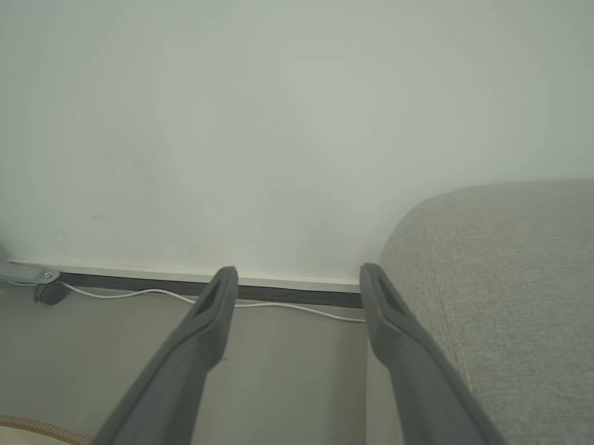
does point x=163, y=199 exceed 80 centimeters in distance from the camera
Nope.
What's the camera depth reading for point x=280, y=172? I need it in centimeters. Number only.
48.7
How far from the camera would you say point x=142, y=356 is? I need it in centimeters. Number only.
55.7
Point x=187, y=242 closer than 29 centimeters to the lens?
Nope.
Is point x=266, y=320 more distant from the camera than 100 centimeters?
Nope.
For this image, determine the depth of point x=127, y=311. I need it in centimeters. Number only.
65.8
